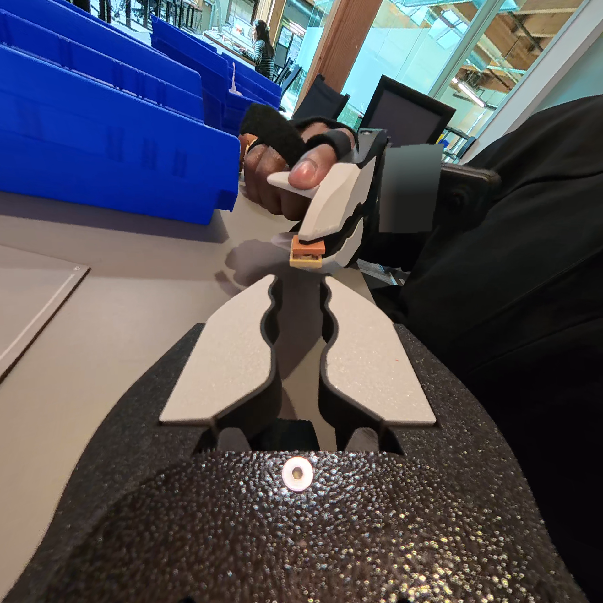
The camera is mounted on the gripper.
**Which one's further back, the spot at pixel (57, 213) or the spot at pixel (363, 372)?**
The spot at pixel (57, 213) is further.

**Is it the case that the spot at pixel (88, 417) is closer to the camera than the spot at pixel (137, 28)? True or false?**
true

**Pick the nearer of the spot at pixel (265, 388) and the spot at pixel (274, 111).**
The spot at pixel (265, 388), it seems.

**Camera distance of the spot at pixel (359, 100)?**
The spot at pixel (359, 100) sits about 338.8 cm away.

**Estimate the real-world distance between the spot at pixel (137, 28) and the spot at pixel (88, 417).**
Around 652.3 cm, point to point.

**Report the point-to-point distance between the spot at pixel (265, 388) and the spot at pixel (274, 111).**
Approximately 17.9 cm.

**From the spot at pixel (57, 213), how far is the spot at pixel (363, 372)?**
Around 27.6 cm, point to point.

